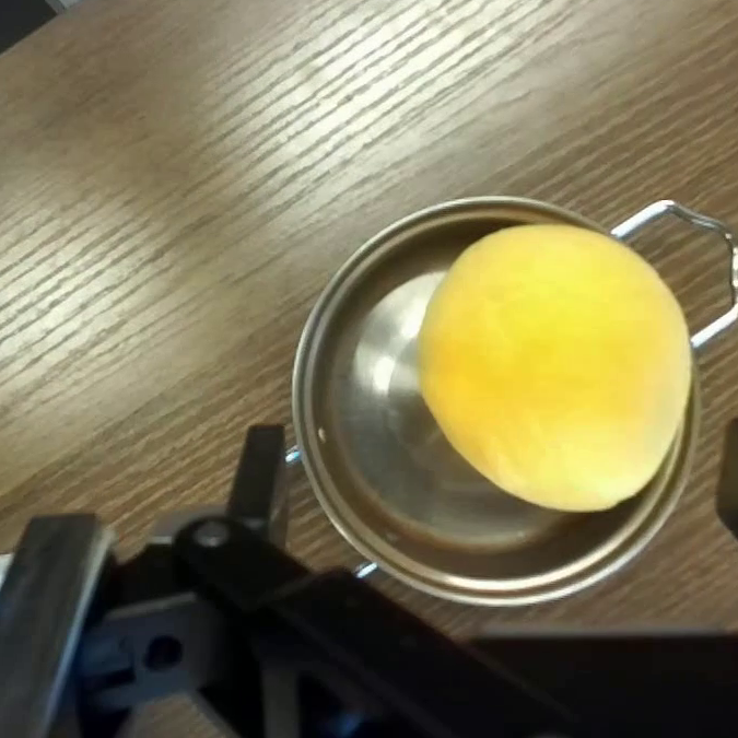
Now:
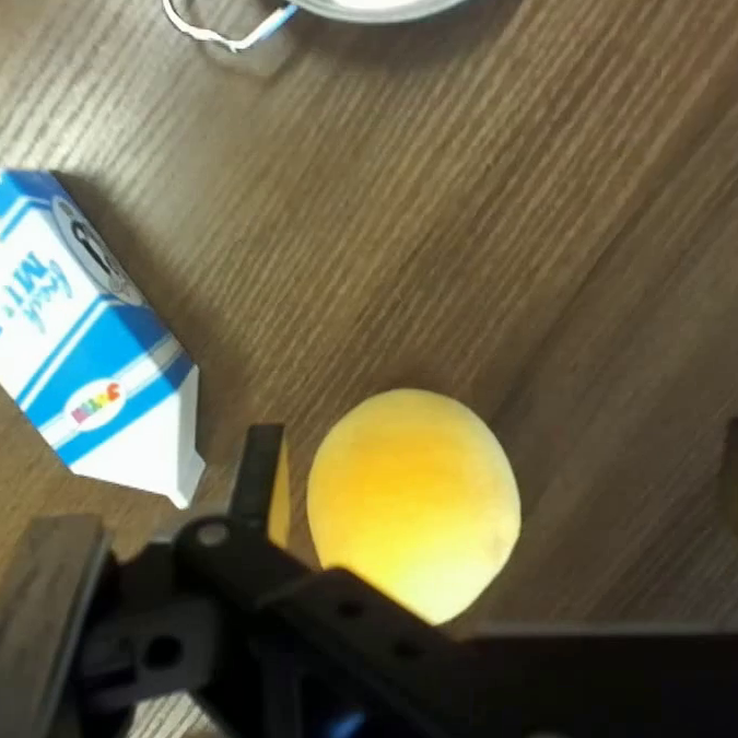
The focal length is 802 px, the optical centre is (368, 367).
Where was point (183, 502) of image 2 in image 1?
out of view
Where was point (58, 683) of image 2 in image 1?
on the gripper
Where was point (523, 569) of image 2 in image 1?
out of view
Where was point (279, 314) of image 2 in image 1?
out of view
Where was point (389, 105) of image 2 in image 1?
[435, 614]
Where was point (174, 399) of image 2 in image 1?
out of view
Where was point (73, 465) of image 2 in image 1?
out of view
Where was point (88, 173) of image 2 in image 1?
hidden
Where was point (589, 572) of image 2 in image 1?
out of view
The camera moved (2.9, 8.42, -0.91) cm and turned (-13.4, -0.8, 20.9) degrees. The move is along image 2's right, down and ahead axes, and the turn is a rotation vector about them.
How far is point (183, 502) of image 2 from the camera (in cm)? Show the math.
In image 1: out of view, so can't triangulate
Depth: about 23.2 cm
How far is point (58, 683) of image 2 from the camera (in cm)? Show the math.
In image 1: it moves with the camera, so can't triangulate
Depth: about 8.7 cm
